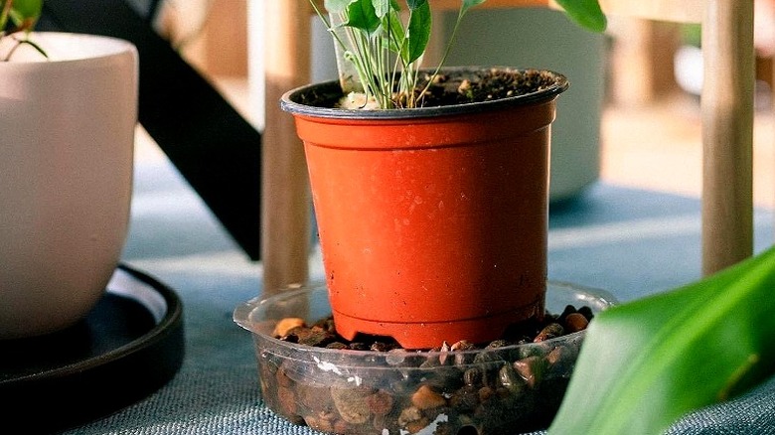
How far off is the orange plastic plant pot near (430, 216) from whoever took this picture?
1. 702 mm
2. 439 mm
1
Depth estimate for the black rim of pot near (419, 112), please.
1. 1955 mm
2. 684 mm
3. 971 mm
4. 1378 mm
2
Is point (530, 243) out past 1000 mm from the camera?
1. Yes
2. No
2
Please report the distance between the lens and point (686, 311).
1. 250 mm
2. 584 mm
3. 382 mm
2
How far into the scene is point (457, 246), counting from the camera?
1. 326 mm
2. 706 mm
2
